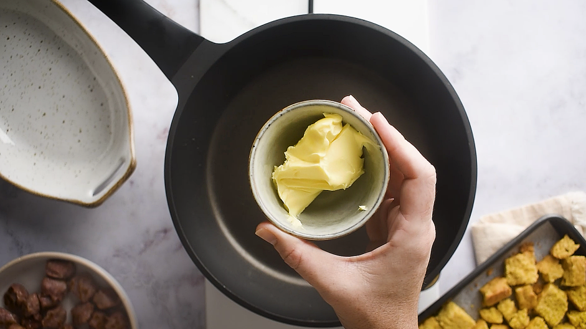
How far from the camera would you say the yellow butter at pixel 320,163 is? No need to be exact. 0.33 m
